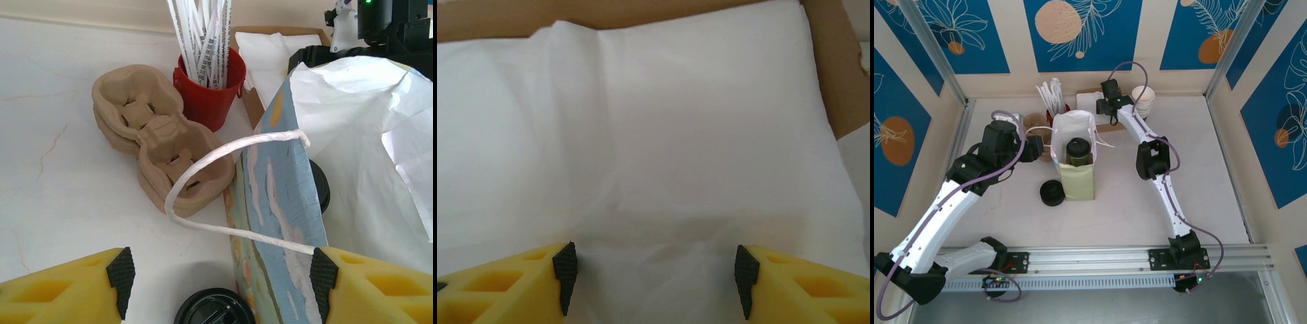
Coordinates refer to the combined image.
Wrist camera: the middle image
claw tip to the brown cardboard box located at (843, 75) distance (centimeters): 9.7
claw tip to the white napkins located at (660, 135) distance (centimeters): 4.5
